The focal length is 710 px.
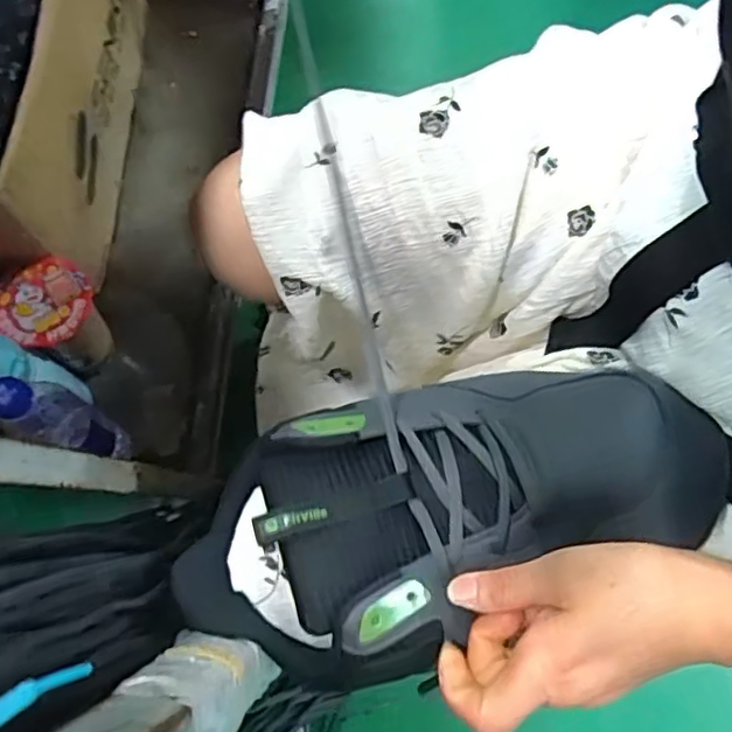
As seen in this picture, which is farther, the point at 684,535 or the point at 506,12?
the point at 506,12

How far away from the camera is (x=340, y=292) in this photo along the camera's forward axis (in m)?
0.440

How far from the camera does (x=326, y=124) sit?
0.433 meters

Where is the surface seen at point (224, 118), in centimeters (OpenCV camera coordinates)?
(-18.5, -32.5, 92.4)

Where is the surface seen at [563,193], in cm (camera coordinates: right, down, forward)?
(11.7, -10.2, 41.4)

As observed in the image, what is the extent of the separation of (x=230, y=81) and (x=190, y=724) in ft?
2.672

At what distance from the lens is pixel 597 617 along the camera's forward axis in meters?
0.300

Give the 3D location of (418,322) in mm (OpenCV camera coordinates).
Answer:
(37, -30, 491)

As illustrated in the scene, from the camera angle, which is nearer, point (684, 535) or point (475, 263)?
point (684, 535)

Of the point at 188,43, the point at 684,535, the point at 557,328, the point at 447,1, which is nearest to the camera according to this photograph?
the point at 684,535

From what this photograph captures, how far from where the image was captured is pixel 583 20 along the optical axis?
3.414 ft

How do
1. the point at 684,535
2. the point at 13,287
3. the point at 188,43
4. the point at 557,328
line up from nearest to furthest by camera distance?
1. the point at 684,535
2. the point at 557,328
3. the point at 13,287
4. the point at 188,43

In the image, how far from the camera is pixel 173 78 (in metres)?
0.875

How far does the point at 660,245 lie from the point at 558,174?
0.079 metres

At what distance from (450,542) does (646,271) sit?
18.0 centimetres

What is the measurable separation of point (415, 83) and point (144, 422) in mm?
637

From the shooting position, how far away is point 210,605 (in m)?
0.365

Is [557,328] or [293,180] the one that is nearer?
[293,180]

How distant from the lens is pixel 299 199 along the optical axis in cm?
41.7

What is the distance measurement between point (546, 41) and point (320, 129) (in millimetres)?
157

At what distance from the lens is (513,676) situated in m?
0.307

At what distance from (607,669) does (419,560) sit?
94 millimetres

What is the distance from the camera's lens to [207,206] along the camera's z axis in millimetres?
457
